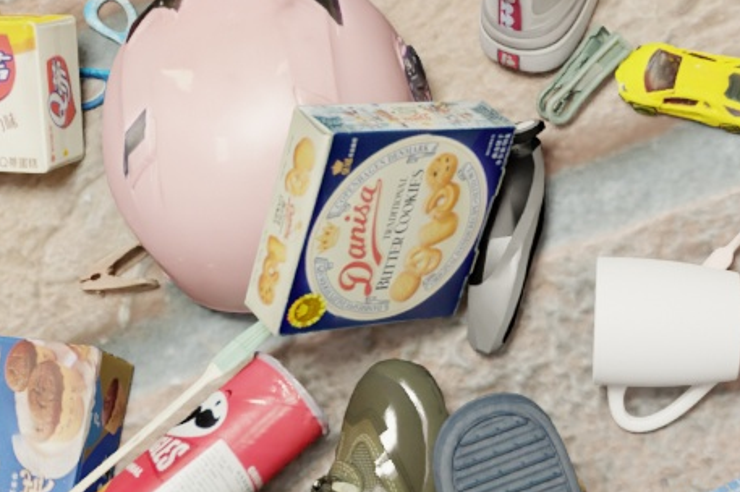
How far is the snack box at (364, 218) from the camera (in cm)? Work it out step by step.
Opposite edges: (246, 306), (515, 126)
Real span across the view ≈ 20.0 cm
Apparent span = √((515 - 246)² + (306 - 126)²) = 324 px
Focal length ≈ 1490 px
Depth = focal length × real span / apparent span = 1490 × 20.0 / 324 = 92.0 cm
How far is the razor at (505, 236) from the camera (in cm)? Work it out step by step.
Opposite edges: (543, 125), (475, 351)
Real span across the view ≈ 15.7 cm
Apparent span = √((543 - 475)² + (351 - 125)²) = 236 px
Depth = focal length × real span / apparent span = 1490 × 15.7 / 236 = 99.1 cm
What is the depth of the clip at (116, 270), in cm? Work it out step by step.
Opposite edges: (78, 282), (160, 282)
Real span across the view ≈ 5.9 cm
Apparent span = 160 - 78 = 82 px
Depth = focal length × real span / apparent span = 1490 × 5.9 / 82 = 107.2 cm
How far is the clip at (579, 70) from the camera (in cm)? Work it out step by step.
Opposite edges: (618, 34), (545, 120)
Real span across the view ≈ 7.7 cm
Apparent span = √((618 - 545)² + (120 - 34)²) = 113 px
Depth = focal length × real span / apparent span = 1490 × 7.7 / 113 = 101.5 cm
